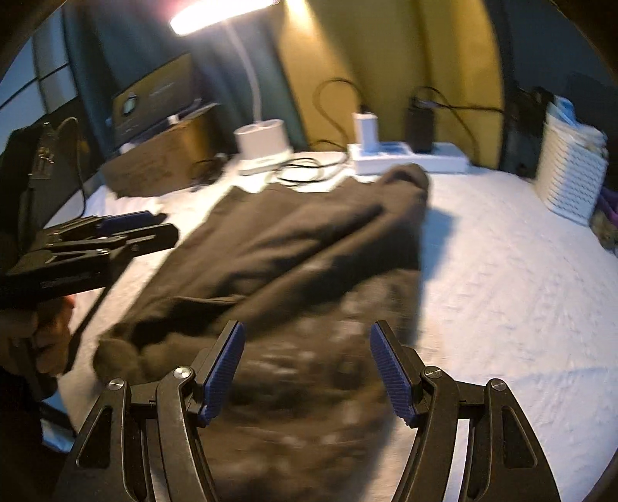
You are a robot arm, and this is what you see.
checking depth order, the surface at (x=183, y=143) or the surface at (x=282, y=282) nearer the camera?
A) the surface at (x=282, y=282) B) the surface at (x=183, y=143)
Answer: A
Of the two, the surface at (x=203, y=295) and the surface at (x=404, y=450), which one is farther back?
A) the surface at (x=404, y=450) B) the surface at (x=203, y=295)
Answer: B
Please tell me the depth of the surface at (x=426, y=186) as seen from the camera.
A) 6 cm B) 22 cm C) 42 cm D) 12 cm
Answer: B
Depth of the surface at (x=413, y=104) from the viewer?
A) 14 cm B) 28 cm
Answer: B
